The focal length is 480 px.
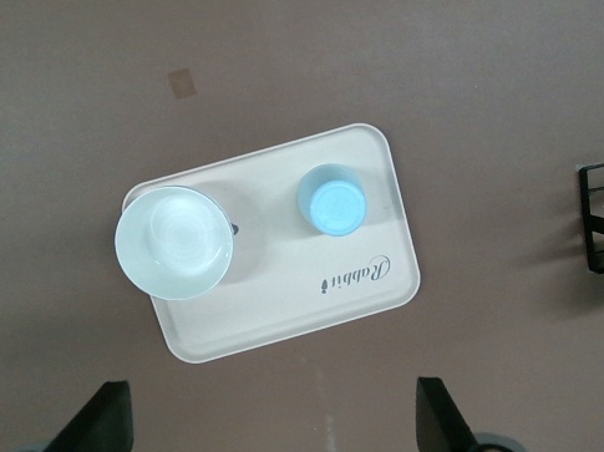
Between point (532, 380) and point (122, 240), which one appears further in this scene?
point (532, 380)

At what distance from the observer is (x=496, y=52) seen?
1.747ft

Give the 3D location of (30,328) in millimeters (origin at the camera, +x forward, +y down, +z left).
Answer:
(569, 119, 318)

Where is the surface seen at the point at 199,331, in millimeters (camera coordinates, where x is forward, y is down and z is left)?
(579, 125, 121)

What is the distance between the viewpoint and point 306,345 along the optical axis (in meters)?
0.590

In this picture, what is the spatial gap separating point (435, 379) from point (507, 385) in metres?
0.538

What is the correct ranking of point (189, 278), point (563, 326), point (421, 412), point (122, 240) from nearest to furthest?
point (421, 412)
point (122, 240)
point (189, 278)
point (563, 326)

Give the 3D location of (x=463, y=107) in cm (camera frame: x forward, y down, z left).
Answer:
(54.3, -13.5, -18.5)

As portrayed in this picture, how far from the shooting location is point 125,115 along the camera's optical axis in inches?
20.74

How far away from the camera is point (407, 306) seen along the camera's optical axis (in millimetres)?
587

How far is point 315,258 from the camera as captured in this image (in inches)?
22.38

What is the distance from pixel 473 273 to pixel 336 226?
0.213 meters

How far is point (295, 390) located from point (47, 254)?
333 millimetres

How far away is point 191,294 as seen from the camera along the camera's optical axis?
51.9cm

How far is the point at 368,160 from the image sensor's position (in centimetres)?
54.9

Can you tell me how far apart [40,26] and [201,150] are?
0.696 feet

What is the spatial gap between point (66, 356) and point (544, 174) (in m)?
0.606

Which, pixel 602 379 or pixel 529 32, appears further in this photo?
pixel 602 379

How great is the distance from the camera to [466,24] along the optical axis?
525 mm

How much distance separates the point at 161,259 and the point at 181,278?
0.100ft

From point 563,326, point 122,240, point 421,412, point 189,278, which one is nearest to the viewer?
point 421,412

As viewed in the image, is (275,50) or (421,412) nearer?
(421,412)

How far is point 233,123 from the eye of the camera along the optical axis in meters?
0.534
